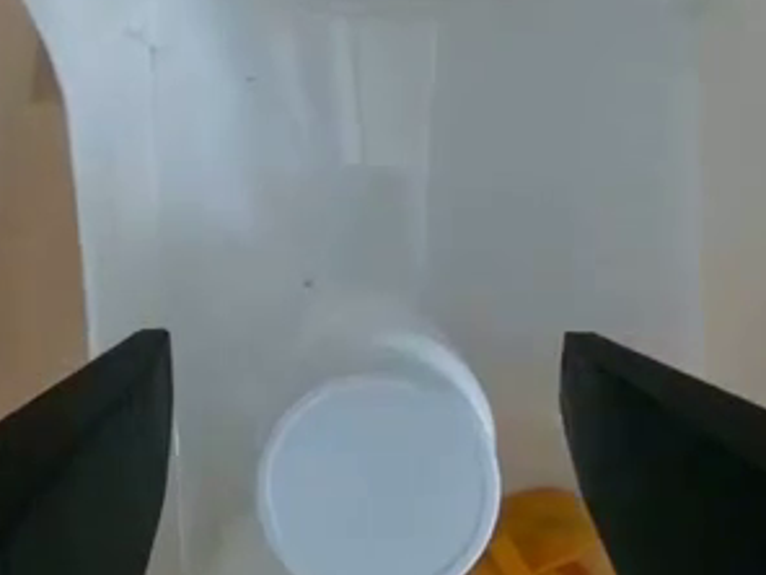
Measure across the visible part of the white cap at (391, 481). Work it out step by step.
Real size: about 3.3 cm
Endpoints: (298, 402), (479, 556)
Size in pixels = sqrt((479 - 298)^2 + (556 - 402)^2) = 238 px
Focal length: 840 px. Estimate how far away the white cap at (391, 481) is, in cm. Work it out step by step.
Distance = focal length * real size / size in pixels = 840 * 3.3 / 238 = 11.6 cm
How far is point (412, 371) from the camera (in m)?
0.12
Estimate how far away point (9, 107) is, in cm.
19.8
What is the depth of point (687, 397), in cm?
8.3
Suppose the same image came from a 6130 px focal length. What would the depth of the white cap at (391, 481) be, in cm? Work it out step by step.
Distance = focal length * real size / size in pixels = 6130 * 3.3 / 238 = 85.0 cm
